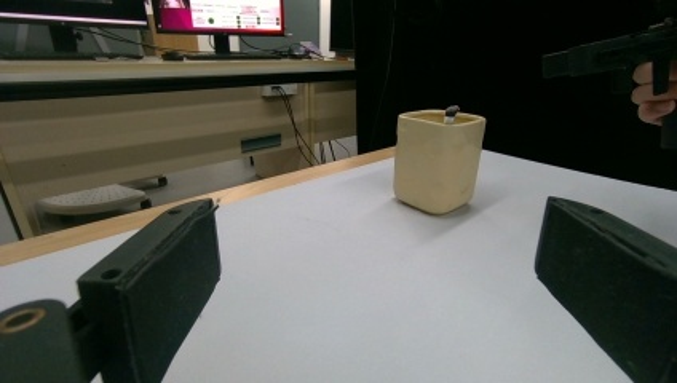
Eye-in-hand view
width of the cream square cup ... 9.7 cm.
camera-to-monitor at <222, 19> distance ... 162.7 cm.
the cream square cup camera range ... 37.3 cm.
